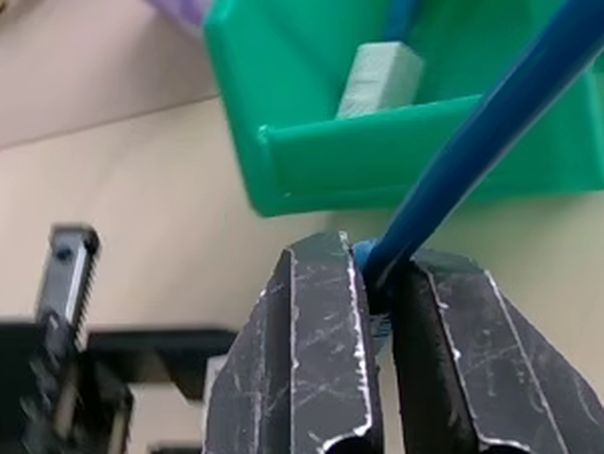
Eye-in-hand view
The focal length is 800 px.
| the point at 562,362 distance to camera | 2.9 inches |
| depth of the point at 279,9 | 10.6 inches |
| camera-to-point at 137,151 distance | 15.4 inches |
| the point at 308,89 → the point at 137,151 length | 5.6 inches |
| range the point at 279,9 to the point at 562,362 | 8.5 inches |
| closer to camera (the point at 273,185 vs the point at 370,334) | the point at 370,334 |
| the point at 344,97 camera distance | 11.2 inches |
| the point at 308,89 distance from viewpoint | 10.9 inches |
